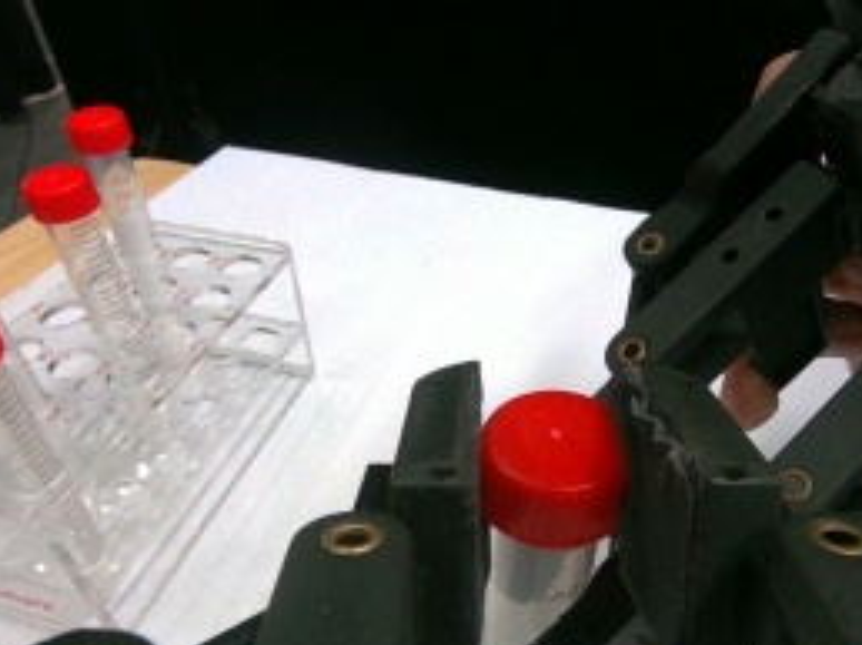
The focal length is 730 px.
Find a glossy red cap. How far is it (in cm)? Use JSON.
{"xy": [58, 192], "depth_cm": 22.8}
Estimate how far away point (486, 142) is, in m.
1.029
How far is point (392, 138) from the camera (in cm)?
114.9
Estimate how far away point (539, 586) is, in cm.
10.0
